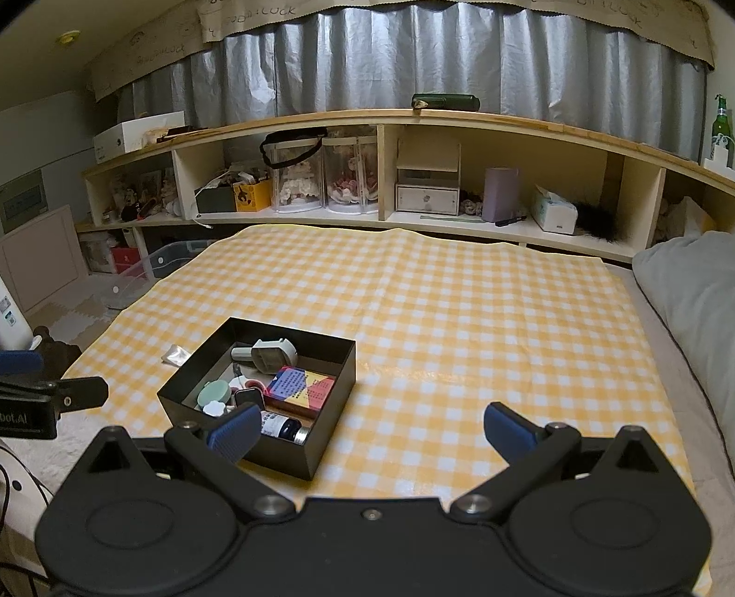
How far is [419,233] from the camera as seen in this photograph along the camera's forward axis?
813 millimetres

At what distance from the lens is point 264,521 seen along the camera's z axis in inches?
1.94

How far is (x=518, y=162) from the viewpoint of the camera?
0.90m

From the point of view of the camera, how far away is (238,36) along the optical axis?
3.125 feet

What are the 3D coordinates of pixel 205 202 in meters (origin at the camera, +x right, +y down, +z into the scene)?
(-0.554, -0.333, 1.063)

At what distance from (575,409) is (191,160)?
1.24m

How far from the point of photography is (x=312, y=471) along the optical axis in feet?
1.07

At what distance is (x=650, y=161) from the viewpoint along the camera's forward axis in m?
0.55

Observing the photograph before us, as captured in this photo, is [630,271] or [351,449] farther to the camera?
[630,271]

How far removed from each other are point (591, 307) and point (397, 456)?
47.3cm

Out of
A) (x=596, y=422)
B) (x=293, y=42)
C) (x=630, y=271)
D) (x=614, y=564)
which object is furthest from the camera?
(x=293, y=42)

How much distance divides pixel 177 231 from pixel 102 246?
617 millimetres

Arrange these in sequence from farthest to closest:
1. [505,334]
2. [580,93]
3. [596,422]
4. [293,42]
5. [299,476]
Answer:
[293,42] > [580,93] > [505,334] > [596,422] > [299,476]

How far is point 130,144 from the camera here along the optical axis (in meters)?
0.92

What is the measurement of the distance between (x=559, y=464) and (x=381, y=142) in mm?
807

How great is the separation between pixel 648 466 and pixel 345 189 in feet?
3.08

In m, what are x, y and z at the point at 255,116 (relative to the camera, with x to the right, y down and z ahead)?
(-0.416, -0.676, 1.108)

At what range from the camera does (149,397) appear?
41.5cm

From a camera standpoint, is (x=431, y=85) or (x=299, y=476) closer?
(x=299, y=476)

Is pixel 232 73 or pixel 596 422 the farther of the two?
pixel 232 73

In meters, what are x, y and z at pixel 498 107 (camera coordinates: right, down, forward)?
(0.394, -0.592, 0.889)

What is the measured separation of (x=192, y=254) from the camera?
102.9 cm

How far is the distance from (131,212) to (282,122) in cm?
85.8
